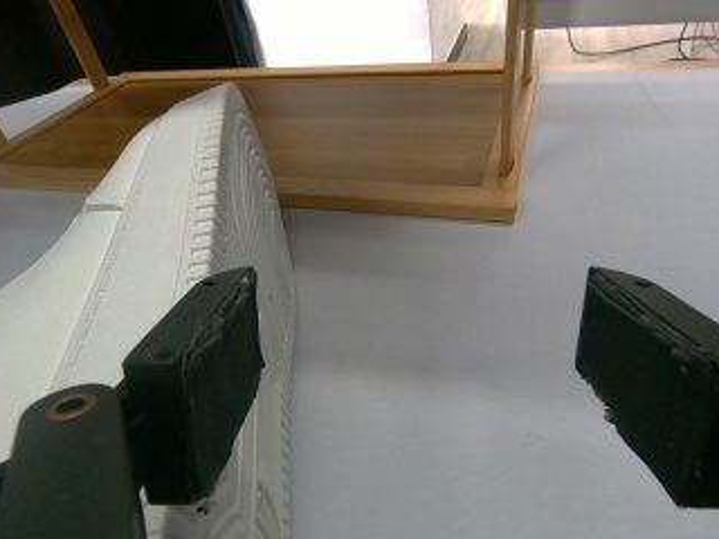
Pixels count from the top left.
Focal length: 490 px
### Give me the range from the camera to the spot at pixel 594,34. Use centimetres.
218.0 centimeters

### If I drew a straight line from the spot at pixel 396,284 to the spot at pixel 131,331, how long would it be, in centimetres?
14.8 centimeters

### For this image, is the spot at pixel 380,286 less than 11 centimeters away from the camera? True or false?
False

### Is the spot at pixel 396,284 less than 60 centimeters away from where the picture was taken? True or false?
True

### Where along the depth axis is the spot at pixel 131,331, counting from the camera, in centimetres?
12.3 centimeters

